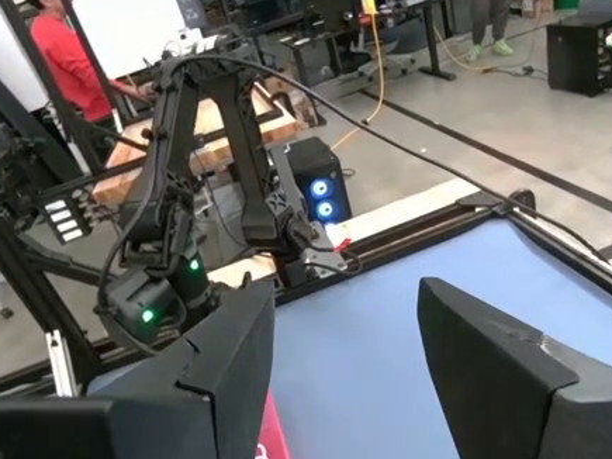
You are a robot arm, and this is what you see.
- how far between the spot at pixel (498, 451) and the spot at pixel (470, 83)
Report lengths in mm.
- about 4513 mm
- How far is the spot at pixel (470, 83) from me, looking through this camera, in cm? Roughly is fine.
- about 411 cm
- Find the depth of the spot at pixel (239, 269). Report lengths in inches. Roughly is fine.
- about 34 in
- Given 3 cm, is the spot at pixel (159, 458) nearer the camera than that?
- nope
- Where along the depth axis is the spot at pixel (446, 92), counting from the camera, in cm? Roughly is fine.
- about 409 cm
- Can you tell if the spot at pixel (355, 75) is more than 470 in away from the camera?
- nope
